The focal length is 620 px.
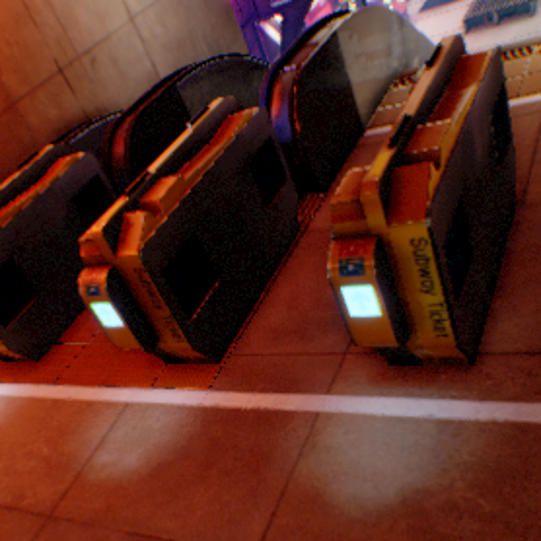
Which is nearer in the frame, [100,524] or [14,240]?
[100,524]

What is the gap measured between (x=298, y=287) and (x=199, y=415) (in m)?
1.35

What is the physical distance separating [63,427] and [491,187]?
333 cm

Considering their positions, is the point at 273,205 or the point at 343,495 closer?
the point at 343,495

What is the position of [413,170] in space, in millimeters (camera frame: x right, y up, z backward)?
(656, 434, -3028)

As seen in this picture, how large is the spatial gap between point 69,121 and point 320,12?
19.3 m

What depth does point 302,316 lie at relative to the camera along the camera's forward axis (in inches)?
176

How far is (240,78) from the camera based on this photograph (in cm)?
851

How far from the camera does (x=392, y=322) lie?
3.11 m

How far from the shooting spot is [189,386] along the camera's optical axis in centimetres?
425

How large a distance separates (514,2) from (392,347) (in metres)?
27.3

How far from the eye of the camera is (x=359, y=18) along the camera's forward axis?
685 cm

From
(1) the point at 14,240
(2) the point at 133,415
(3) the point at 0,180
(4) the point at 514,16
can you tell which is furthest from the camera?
(4) the point at 514,16

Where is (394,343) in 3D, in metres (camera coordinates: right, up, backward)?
(0.62, -0.39, -3.17)

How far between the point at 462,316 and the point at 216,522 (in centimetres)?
170

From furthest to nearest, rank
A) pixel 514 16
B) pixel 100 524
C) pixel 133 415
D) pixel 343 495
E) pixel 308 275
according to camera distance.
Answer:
1. pixel 514 16
2. pixel 308 275
3. pixel 133 415
4. pixel 100 524
5. pixel 343 495

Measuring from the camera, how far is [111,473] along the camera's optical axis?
149 inches

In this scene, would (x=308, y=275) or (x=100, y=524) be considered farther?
(x=308, y=275)

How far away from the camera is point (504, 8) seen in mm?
26801

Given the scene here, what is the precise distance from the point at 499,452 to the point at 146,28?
382 inches

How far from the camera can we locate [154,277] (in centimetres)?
385

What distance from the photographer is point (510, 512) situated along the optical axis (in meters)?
2.64

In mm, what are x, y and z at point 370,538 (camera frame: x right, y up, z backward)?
(468, -1260, -2764)
